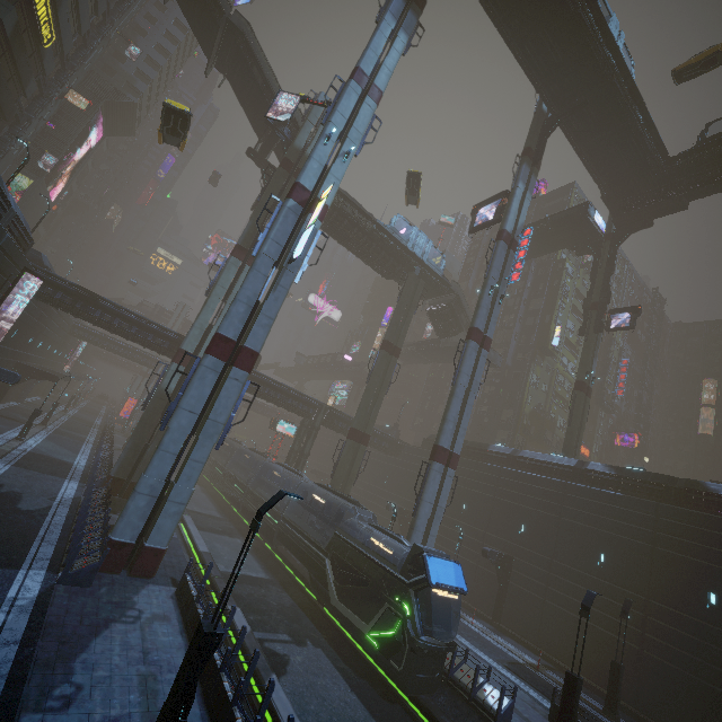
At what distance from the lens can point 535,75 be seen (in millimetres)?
29859

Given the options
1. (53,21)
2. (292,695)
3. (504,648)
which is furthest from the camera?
(53,21)

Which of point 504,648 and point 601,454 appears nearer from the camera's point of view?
point 504,648

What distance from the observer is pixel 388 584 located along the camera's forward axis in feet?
53.5

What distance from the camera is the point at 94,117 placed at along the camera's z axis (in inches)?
2386

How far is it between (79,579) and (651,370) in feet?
281

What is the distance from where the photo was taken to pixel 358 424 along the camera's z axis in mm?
32719

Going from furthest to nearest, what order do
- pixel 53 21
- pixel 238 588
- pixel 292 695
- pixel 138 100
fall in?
pixel 138 100
pixel 53 21
pixel 238 588
pixel 292 695

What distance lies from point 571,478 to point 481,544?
9771 millimetres

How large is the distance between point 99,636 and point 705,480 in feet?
303

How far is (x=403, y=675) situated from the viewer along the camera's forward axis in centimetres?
1434

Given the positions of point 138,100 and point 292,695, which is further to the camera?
point 138,100

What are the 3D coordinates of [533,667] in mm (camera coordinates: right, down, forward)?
(10209, 18175, 21422)

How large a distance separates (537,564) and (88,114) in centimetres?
7635

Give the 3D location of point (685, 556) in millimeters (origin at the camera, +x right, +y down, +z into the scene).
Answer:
(19892, 12004, 22141)

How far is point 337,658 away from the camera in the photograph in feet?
53.5

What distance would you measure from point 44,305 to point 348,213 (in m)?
29.8

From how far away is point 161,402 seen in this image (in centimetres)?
2430

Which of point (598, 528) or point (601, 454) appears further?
point (601, 454)

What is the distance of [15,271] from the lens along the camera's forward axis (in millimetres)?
23625

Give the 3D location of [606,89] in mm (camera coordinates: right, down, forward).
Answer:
(19732, -21819, 29031)

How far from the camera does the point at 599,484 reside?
27844mm

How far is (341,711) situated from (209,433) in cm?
1144
